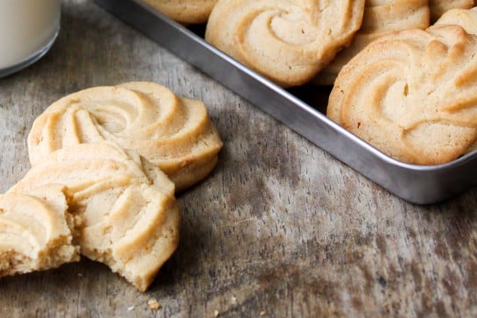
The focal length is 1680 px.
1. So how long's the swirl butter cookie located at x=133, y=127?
Judging from the image, the swirl butter cookie located at x=133, y=127 is about 5.3 centimeters long.
